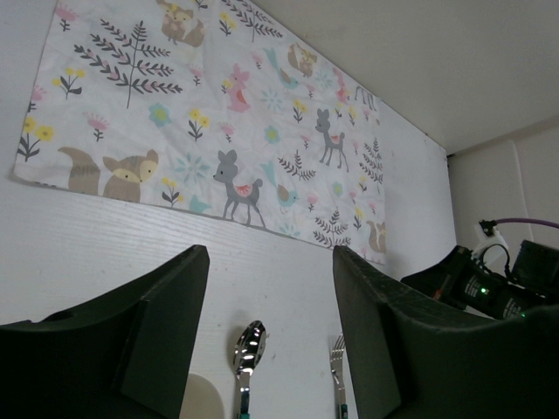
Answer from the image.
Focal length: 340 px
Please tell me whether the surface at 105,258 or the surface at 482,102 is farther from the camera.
In this photo, of the surface at 105,258 and the surface at 482,102, the more distant one is the surface at 482,102.
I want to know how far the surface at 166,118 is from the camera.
The distance between the camera and the surface at 166,118 comes out to 38.6 centimetres.
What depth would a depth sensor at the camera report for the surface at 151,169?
By my estimate, the surface at 151,169 is 36.4 centimetres from the camera.
